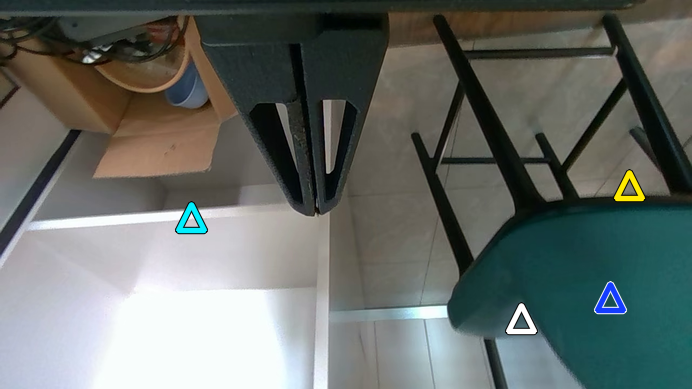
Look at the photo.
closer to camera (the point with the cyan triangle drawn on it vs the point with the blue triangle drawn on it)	The point with the blue triangle drawn on it.
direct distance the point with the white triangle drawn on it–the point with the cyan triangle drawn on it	61.1 cm.
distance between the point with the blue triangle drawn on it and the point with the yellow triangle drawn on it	127.6 cm.
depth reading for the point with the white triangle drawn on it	60.9 cm.
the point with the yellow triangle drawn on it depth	134.9 cm.
